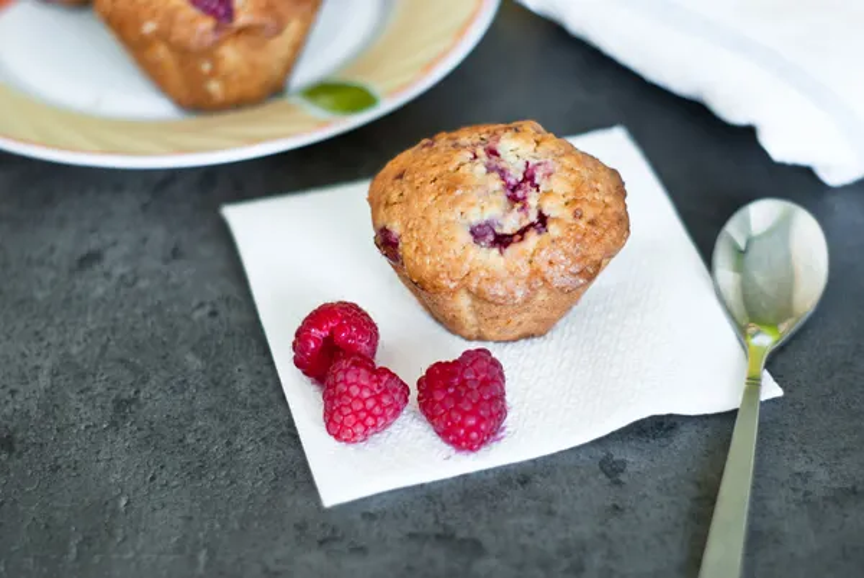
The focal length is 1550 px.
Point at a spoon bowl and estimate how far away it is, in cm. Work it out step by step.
Position in the image: (771, 268)
Edges: (763, 339), (778, 199)
Span in the image = sqrt((778 - 763)^2 + (339 - 199)^2) = 141 px
Actual span: about 3.8 cm
Distance from the camera = focal length * actual span / span in the image = 1550 * 3.8 / 141 = 41.8 cm
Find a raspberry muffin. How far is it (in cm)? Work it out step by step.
Position in the image: (498, 228)
Edges: (372, 219), (628, 231)
Span in the image = sqrt((628 - 372)^2 + (231 - 219)^2) = 256 px
Actual span: about 6.4 cm
Distance from the camera = focal length * actual span / span in the image = 1550 * 6.4 / 256 = 38.8 cm
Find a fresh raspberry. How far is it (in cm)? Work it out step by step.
Position in the image: (464, 398)
Edges: (462, 448), (468, 350)
Span in the image = sqrt((468 - 462)^2 + (448 - 350)^2) = 98 px
Actual span: about 2.3 cm
Distance from the camera = focal length * actual span / span in the image = 1550 * 2.3 / 98 = 36.4 cm
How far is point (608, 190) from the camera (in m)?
0.40
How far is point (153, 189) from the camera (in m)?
0.46
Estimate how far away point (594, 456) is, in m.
0.38
